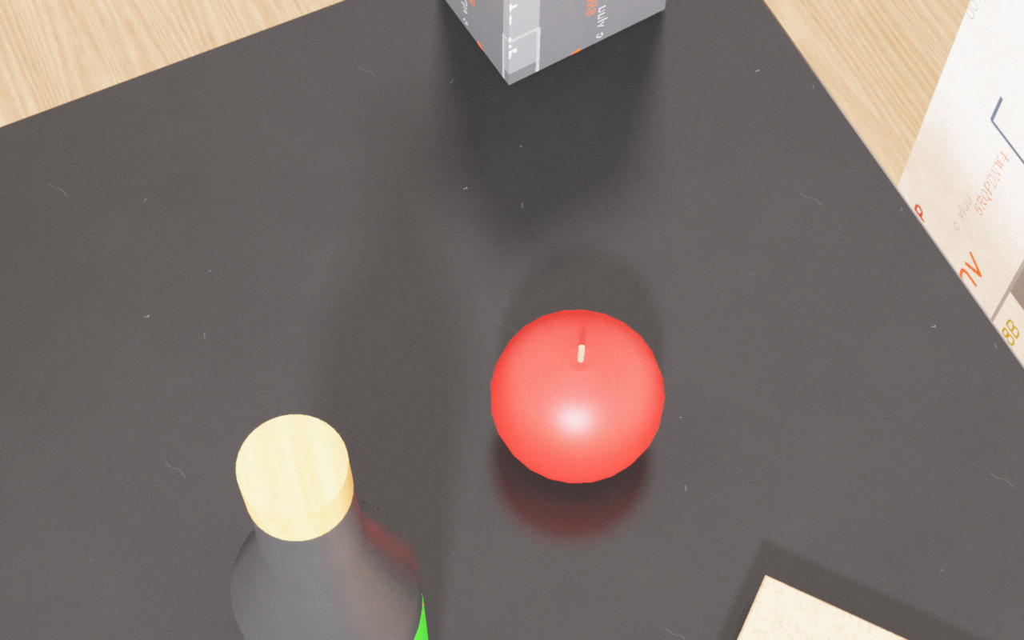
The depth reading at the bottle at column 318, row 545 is 450 mm.
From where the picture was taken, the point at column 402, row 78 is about 782 mm away.
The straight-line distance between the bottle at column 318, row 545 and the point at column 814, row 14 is 1541 mm.
